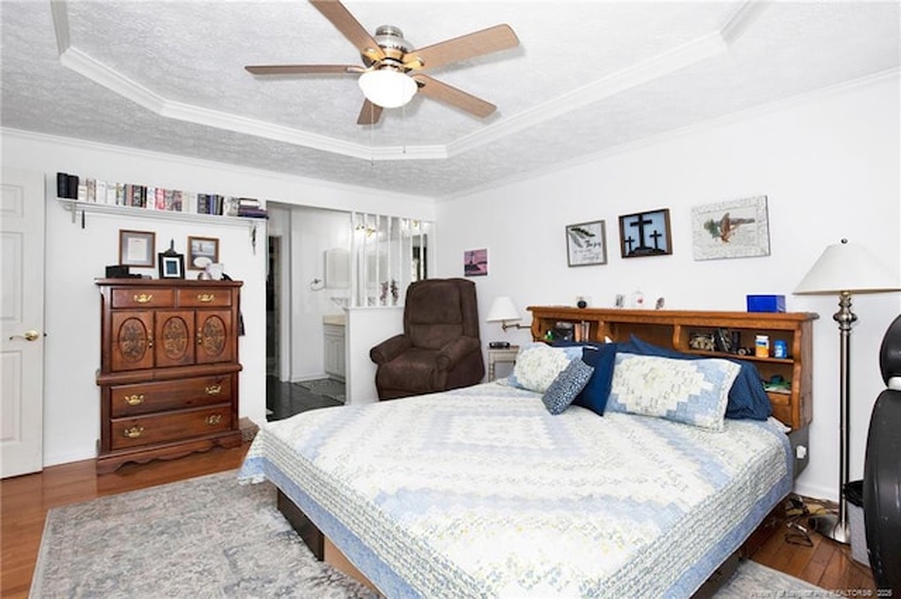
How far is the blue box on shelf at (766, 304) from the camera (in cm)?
270.9
